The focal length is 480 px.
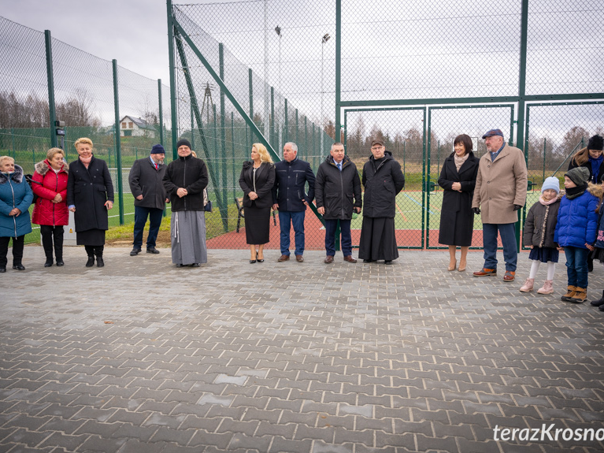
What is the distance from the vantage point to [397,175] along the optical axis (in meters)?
7.64

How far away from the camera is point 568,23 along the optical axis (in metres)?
8.10

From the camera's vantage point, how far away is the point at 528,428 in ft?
8.84

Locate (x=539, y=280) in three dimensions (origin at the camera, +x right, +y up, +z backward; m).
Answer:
(3.17, -0.72, -6.41)

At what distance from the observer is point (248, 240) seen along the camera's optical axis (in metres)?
7.84

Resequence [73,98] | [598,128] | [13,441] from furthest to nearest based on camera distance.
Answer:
1. [73,98]
2. [598,128]
3. [13,441]

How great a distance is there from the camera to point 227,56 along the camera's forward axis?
32.3ft

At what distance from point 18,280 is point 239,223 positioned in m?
5.73

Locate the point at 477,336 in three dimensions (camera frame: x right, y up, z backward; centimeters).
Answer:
(155, -97, -423)

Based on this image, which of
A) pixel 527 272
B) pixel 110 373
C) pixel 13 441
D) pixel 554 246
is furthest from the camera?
pixel 527 272

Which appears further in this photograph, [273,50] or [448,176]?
[273,50]

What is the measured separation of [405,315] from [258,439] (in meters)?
2.63

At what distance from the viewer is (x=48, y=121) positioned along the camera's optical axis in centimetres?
1026

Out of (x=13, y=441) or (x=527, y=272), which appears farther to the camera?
(x=527, y=272)

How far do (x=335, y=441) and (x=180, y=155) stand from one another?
5.74 meters

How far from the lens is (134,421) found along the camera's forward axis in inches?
110

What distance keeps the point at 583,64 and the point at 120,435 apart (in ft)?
29.0

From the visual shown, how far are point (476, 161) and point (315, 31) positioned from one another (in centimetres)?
385

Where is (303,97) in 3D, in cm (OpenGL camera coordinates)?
(3, 241, -891)

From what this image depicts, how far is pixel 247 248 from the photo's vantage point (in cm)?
958

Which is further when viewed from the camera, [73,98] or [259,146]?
[73,98]

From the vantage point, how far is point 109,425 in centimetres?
274

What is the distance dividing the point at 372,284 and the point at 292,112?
6185 mm
